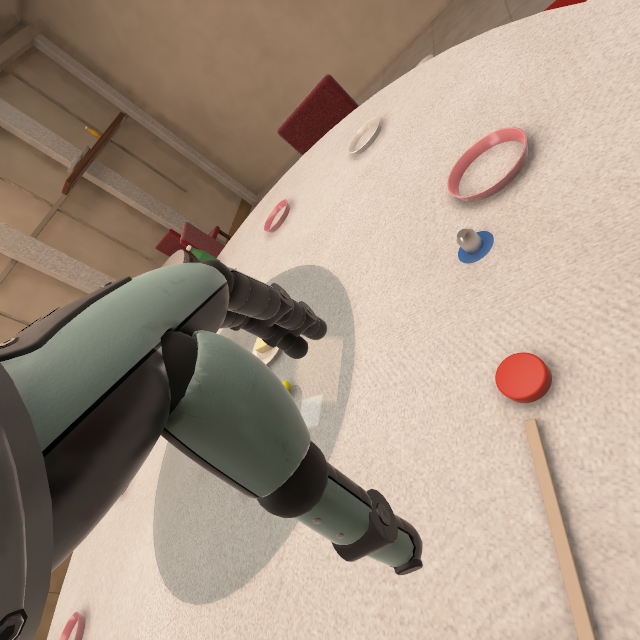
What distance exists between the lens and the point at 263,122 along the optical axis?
4795 mm

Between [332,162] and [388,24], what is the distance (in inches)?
129.12

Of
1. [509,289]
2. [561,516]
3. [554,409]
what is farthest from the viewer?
[509,289]

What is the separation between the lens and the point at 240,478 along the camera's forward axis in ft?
0.262

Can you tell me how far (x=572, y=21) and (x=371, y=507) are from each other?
112.8 centimetres

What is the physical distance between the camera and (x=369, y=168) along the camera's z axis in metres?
1.238

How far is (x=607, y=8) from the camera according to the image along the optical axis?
74.6cm

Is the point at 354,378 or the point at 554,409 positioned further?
the point at 354,378

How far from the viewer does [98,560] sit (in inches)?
56.92

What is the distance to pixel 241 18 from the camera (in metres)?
3.889

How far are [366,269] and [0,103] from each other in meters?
4.549

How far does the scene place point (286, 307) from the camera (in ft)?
0.499

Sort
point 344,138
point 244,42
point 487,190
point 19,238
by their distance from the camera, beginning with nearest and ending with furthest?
1. point 487,190
2. point 344,138
3. point 19,238
4. point 244,42

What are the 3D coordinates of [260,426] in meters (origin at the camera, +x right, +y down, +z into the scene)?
(-0.012, 0.022, 0.078)

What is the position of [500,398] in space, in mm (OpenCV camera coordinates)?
(263, 114, 547)

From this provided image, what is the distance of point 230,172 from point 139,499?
5018 mm

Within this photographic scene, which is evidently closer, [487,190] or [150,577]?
[487,190]

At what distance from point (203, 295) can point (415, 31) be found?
478.6cm

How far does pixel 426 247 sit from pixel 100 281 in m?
3.710

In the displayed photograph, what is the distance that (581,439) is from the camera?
449 millimetres

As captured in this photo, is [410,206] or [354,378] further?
[410,206]

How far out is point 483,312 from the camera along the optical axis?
2.093 feet

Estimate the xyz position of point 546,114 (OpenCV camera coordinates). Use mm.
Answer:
(448, -406, 741)
